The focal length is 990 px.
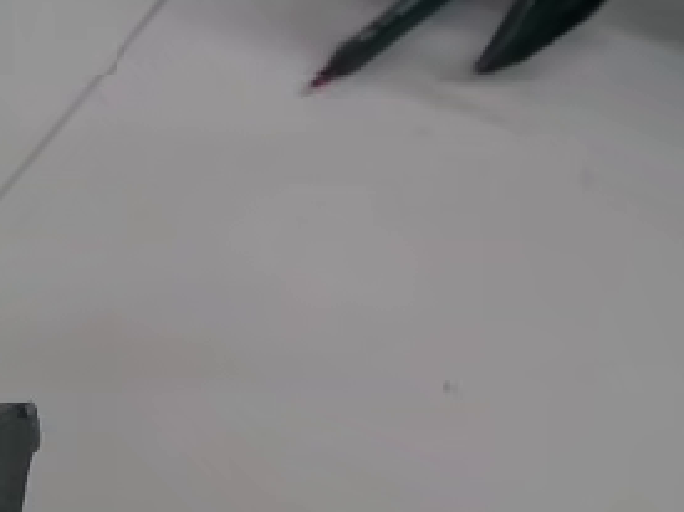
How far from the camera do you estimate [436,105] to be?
377 mm

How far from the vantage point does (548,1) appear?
36.5cm

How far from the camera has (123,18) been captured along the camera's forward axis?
0.411 meters

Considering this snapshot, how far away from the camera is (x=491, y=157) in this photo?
0.360 meters

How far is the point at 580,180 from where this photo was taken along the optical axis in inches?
13.96

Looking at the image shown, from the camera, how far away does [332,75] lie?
385mm

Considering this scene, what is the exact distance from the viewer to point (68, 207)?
0.338 m

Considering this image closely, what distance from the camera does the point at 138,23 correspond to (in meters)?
0.408

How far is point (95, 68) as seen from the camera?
389mm
